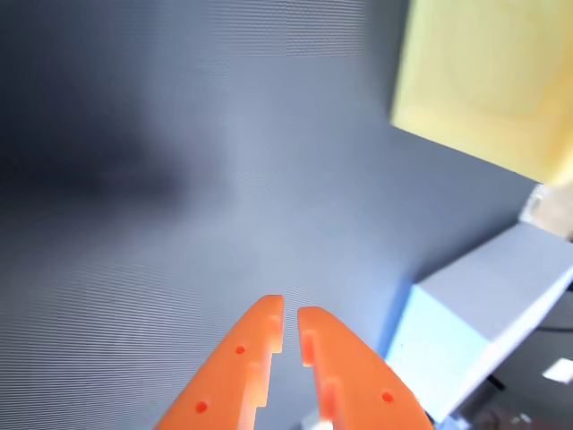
1. depth of the surface at (74, 159)
11.0 cm
2. Identify the one closer to the camera: the surface at (74, 71) or the surface at (307, 198).
the surface at (74, 71)
3. Tell me the distance from the camera to the surface at (372, 251).
26.5 cm
4. i need the depth for the surface at (391, 202)
24.1 cm
5. Compute the depth of the surface at (354, 274) in camera coordinates.
27.1 cm
6. distance from camera to the surface at (365, 232)?
24.3 cm
